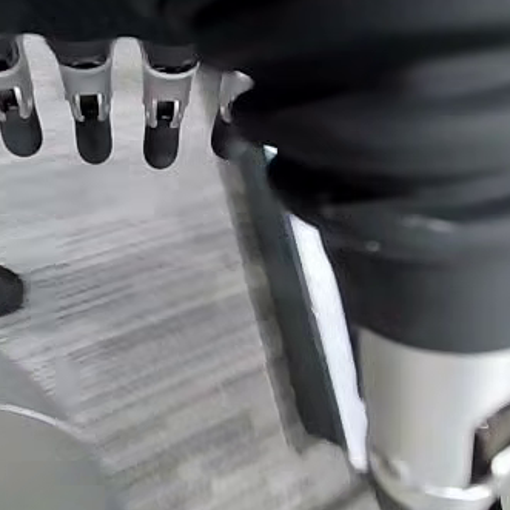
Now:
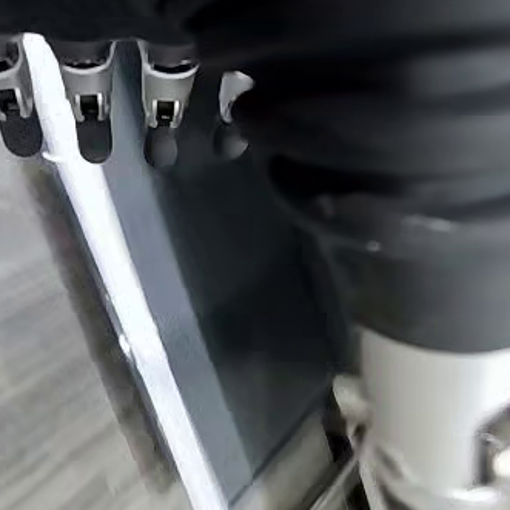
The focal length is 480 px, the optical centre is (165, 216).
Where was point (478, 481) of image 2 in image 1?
on the gripper
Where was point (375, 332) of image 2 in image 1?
on the gripper
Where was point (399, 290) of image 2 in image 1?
on the gripper
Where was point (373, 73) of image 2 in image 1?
on the gripper
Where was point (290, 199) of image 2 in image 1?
on the gripper
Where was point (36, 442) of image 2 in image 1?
[199, 358]
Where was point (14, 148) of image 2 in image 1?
on the gripper
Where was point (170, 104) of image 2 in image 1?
on the gripper
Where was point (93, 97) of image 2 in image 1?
on the gripper
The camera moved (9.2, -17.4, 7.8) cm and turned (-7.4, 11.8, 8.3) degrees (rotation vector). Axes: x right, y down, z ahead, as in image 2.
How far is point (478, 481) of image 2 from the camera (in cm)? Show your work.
In image 1: it moves with the camera, so can't triangulate
Estimated depth ≈ 6.6 cm
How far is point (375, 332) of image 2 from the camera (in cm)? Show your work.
In image 1: it moves with the camera, so can't triangulate
Estimated depth ≈ 6.4 cm
